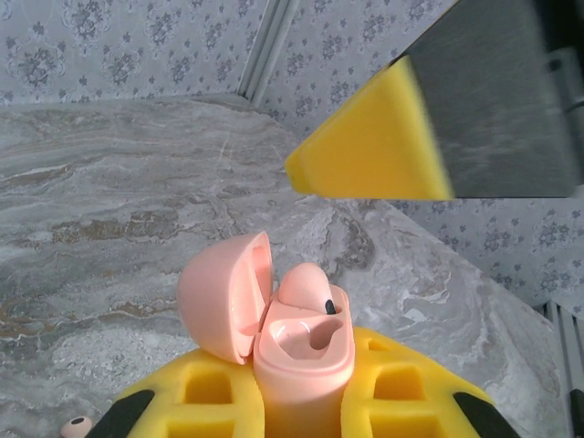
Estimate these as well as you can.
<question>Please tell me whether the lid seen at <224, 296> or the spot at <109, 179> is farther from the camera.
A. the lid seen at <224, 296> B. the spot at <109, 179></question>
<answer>B.</answer>
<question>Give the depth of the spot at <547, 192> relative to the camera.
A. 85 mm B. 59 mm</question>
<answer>A.</answer>
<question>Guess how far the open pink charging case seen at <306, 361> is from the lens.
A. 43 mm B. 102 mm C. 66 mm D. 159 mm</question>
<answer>C.</answer>
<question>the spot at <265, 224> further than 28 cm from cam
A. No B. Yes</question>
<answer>B.</answer>
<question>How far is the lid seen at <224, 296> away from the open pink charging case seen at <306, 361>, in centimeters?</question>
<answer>2.0 cm</answer>
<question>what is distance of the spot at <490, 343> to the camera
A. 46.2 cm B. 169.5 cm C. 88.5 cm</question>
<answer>A.</answer>
